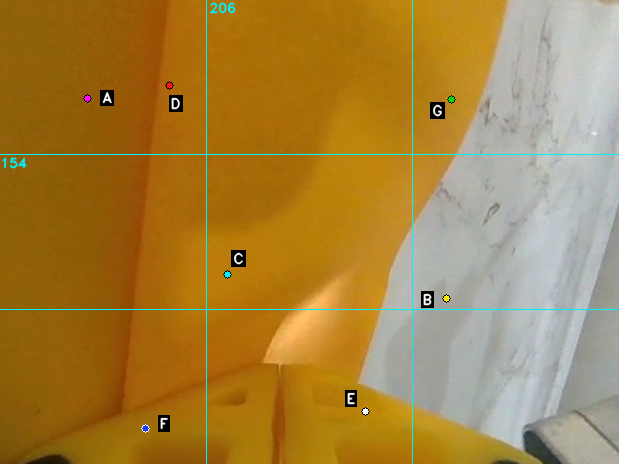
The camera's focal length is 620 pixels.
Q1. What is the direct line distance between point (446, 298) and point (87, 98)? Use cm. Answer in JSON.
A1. {"answer_cm": 13.9}

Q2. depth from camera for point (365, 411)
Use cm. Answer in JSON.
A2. {"answer_cm": 7.6}

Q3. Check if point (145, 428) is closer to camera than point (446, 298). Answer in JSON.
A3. {"answer": true}

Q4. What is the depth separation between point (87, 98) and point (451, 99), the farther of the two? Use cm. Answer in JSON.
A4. {"answer_cm": 4.4}

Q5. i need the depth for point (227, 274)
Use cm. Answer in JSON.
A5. {"answer_cm": 8.1}

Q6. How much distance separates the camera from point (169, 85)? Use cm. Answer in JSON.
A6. {"answer_cm": 6.9}

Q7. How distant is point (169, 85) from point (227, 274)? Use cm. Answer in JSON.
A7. {"answer_cm": 2.6}

